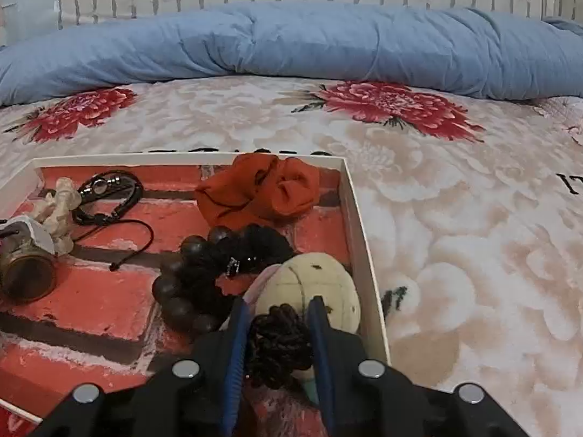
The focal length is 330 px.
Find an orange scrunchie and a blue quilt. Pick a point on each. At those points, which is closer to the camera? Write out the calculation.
Orange scrunchie: at (265, 190), depth ≈ 21.6 cm
Blue quilt: at (460, 51), depth ≈ 52.9 cm
Comparison: 21.6 < 52.9
Closer: orange scrunchie
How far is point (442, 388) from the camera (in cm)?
14.5
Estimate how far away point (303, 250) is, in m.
0.23
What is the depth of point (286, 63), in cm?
58.7
